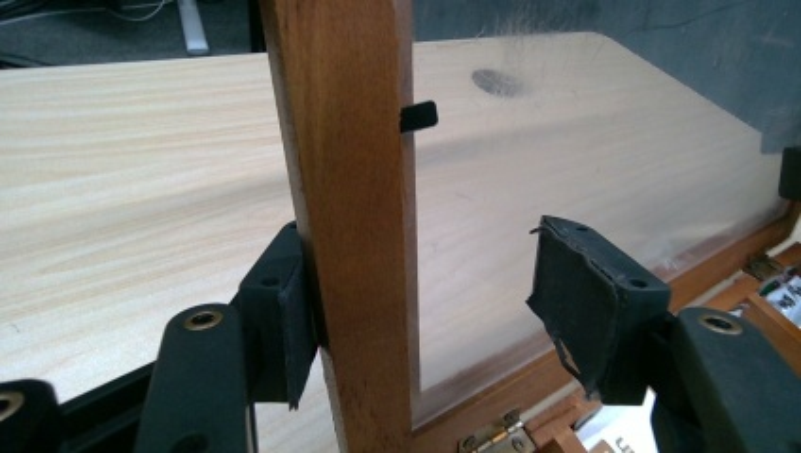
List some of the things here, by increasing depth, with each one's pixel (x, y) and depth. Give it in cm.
brown wooden frame: [342, 68]; 7.1 cm
metal hinge: [762, 267]; 19.8 cm

